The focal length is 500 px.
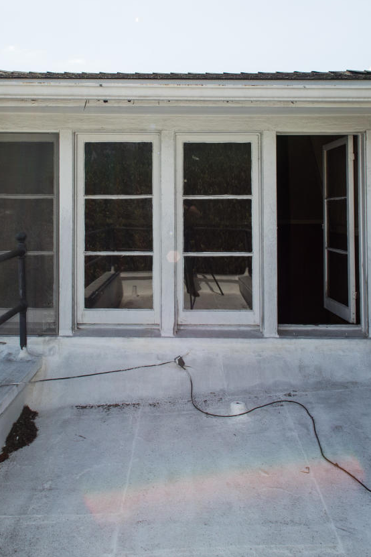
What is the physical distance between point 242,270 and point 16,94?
1.94 metres

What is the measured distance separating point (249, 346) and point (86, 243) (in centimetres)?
135

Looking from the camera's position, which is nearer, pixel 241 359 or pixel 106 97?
pixel 106 97

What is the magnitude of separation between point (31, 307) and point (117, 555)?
1.90 meters

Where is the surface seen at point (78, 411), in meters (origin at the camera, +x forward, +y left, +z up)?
(3.42, 0.69, -0.84)

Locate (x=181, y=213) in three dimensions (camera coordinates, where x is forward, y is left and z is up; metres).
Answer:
(3.58, 0.03, 0.47)

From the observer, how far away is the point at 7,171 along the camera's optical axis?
355 centimetres

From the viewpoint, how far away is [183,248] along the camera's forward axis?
3.62 metres

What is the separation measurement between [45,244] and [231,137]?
1.54 m

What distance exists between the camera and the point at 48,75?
3.02 meters

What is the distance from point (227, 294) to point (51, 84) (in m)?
1.88

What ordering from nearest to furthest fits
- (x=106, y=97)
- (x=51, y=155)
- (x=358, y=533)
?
(x=358, y=533) < (x=106, y=97) < (x=51, y=155)

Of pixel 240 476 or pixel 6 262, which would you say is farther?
pixel 6 262

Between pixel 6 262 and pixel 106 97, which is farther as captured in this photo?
pixel 6 262

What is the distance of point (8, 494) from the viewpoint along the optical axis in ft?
8.45

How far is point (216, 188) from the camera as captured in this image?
359 centimetres

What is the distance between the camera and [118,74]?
330cm

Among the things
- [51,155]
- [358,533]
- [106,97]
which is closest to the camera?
[358,533]

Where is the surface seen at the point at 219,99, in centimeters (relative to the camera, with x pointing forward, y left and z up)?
(293, -21, 108)

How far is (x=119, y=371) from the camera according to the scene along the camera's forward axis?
3.59 m

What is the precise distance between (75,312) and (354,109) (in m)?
2.37

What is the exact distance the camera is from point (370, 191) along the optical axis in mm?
3568

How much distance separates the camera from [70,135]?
344 cm
